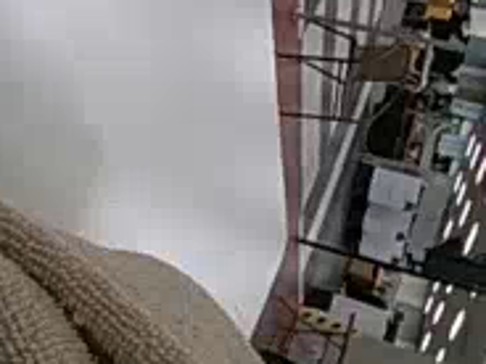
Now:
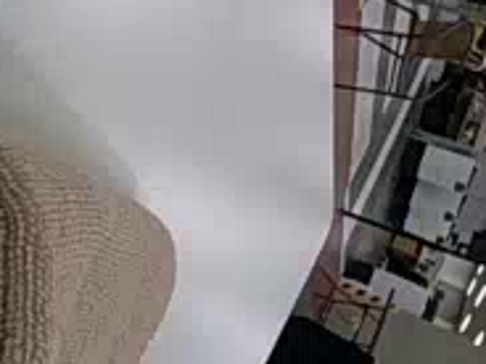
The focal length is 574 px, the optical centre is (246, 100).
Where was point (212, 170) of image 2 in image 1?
[167, 194]
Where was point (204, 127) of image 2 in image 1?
[157, 152]
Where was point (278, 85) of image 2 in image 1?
[226, 109]
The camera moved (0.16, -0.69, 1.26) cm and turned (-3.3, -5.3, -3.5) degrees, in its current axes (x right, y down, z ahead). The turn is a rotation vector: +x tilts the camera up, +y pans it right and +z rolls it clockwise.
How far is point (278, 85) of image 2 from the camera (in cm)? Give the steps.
Match in image 1: (226, 109)
Lens distortion: small
With the camera's turn undone = (226, 109) rotated by (3.3, 5.3, 3.5) degrees = (280, 76)
Parallax in y = 76 - 85 = -9 px, too small to triangulate
Estimated depth ≈ 40.0 cm
